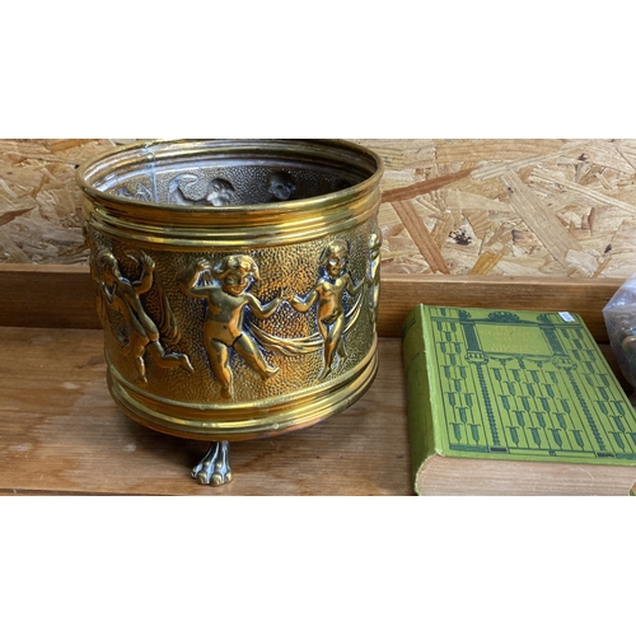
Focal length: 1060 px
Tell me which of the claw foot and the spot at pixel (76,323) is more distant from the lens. the spot at pixel (76,323)
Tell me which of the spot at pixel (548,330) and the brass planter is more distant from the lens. the spot at pixel (548,330)
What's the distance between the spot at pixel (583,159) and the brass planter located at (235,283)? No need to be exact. 408 millimeters
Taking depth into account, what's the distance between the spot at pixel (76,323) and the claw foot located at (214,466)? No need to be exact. 299 millimeters
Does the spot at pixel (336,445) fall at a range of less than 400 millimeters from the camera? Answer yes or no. no
